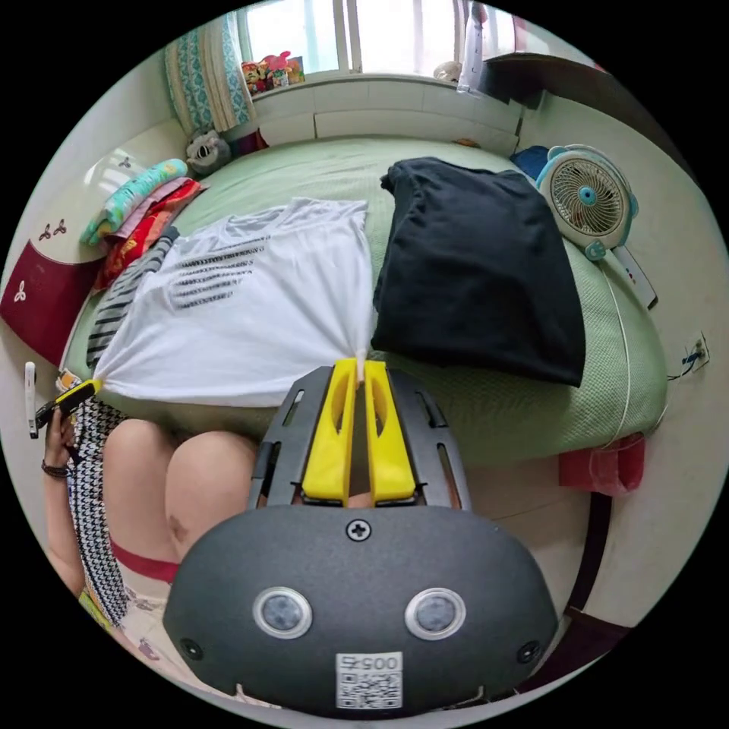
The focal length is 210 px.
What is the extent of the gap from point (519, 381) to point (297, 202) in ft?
1.788

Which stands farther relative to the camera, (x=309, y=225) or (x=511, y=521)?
(x=511, y=521)

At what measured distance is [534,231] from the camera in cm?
18.6

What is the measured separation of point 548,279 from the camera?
6.75 inches

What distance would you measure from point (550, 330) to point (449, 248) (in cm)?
13.1

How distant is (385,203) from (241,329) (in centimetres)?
37.4

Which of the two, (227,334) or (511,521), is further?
(511,521)

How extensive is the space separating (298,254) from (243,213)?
308 mm

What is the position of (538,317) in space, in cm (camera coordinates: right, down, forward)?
(16.2, -4.8, 16.0)

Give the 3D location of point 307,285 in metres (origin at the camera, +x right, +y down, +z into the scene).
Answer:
(-0.086, -0.120, 0.284)

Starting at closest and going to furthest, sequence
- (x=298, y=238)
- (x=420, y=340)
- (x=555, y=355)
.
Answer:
(x=420, y=340) < (x=555, y=355) < (x=298, y=238)

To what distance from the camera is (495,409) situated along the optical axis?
0.714 feet

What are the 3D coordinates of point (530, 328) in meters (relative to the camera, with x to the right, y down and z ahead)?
(0.149, -0.037, 0.159)

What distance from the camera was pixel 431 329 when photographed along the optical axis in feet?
0.471

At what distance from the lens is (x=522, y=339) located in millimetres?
157

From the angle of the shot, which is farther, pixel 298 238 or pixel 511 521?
pixel 511 521

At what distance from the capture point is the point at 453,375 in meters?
0.226

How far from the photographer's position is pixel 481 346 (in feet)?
0.470

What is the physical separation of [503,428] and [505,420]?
11mm

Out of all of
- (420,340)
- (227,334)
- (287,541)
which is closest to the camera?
(287,541)

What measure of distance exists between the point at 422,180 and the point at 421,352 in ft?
0.733

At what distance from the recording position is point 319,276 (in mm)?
288

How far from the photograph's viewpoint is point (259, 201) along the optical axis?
423 mm
